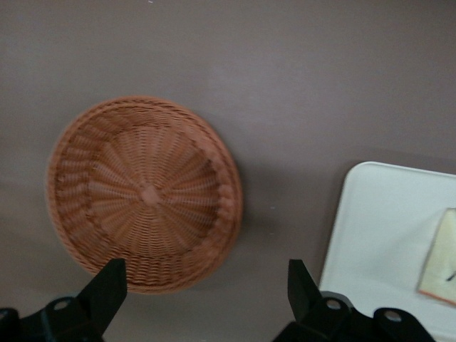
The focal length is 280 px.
Checking alignment with the sandwich seen at column 440, row 258: does the arm go left or right?
=> right
Is the tray seen at column 370, row 235 still farther away than 61 cm along the line the tool tip is pointing?
=> no
Ignoring left-right and up-down, how far ahead of the fingers along the approach axis is the basket seen at column 146, row 192? I need it in cm.
=> 27.6 cm
Sideways distance, fingertips to the tray seen at column 370, row 235? I need it in cm.
=> 23.1 cm to the right
Sideways, where's the basket seen at column 146, row 192 compared to the fingertips? I need it in cm.
=> 11.9 cm to the left
Looking down the gripper's axis, how far ahead of the tips is the sandwich seen at column 440, row 258? I need it in cm.
=> 23.8 cm
